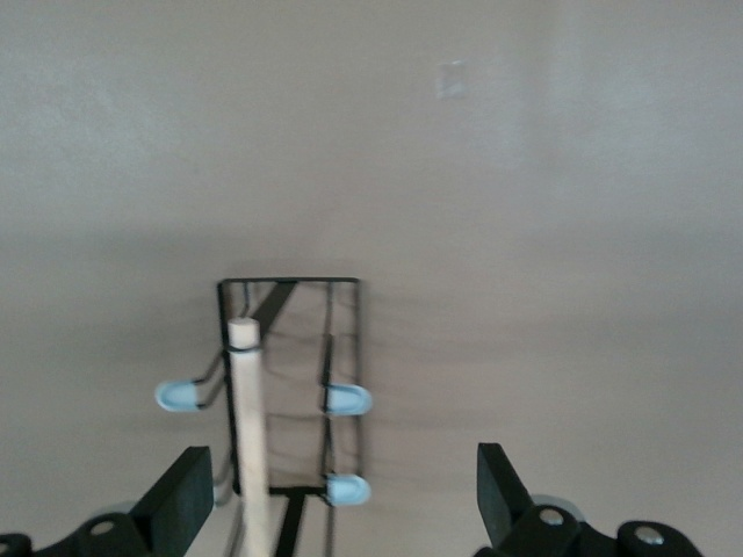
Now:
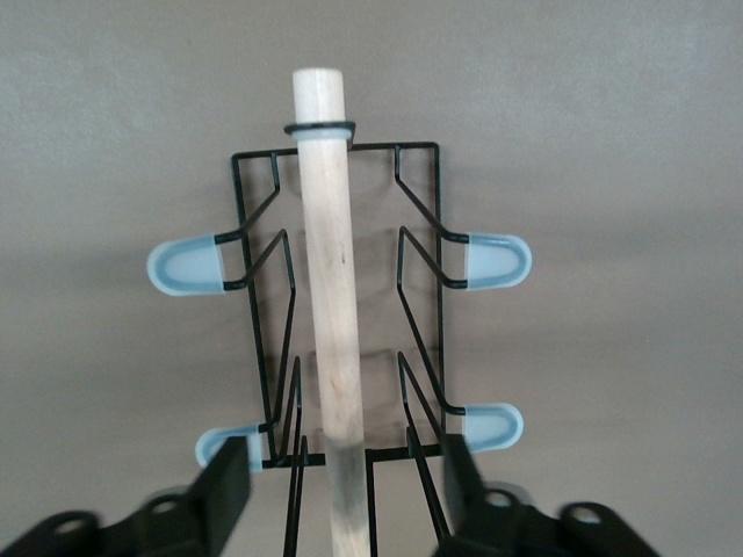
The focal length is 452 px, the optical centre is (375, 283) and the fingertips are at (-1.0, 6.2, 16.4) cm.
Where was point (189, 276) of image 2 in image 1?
[178, 400]
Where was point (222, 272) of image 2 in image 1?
[196, 398]
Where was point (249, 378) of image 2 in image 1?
[222, 430]
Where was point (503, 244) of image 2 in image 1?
[350, 390]
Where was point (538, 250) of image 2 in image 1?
[431, 353]
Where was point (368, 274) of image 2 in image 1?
[309, 363]
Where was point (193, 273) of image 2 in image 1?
[180, 398]
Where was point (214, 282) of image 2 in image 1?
[191, 404]
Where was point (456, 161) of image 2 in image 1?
[374, 291]
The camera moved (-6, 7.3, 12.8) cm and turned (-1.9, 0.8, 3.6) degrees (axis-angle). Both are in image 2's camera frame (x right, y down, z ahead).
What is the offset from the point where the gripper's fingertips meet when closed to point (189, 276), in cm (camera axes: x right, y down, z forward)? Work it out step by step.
Match in image 1: (178, 400)
Lens distortion: small
Corrected for the turn = (178, 400) rotated by (1.9, -0.8, -3.6) degrees = (179, 397)
Disparity in y = 397 - 276 = 121 px
Pixels from centre = 397 - 283 = 114 px
Depth = (focal length * move down - pixels from centre * move ahead) / disparity = (452 * 7.3 - 114 * 12.8) / 121 = (3299.6 - 1459.2) / 121 = 1840.4 / 121 = 15.2 cm
Right of the camera = (x - centre x) * depth / focal length = (189 - 375) * 15.2 / 452 = -6.3 cm
Down from the camera = (y - centre y) * depth / focal length = (276 - 283) * 15.2 / 452 = -0.2 cm
Offset = (right, down, depth) - fingertips = (-6.3, -0.2, 15.2) - (-1.0, 6.2, 16.4) = (-5.3, -6.4, -1.2) cm
Between the fingers? no
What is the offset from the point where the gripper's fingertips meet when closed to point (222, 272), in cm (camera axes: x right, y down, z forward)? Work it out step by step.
Match in image 1: (196, 398)
Lens distortion: small
Corrected for the turn = (196, 398) rotated by (1.9, -0.8, -3.6) degrees = (197, 394)
Disparity in y = 394 - 272 = 122 px
Pixels from centre = 394 - 283 = 111 px
Depth = (focal length * move down - pixels from centre * move ahead) / disparity = (452 * 7.3 - 111 * 12.8) / 122 = (3299.6 - 1420.8) / 122 = 1878.8 / 122 = 15.4 cm
Right of the camera = (x - centre x) * depth / focal length = (222 - 375) * 15.4 / 452 = -5.2 cm
Down from the camera = (y - centre y) * depth / focal length = (272 - 283) * 15.4 / 452 = -0.4 cm
Offset = (right, down, depth) - fingertips = (-5.2, -0.4, 15.4) - (-1.0, 6.2, 16.4) = (-4.2, -6.6, -1.0) cm
Between the fingers? no
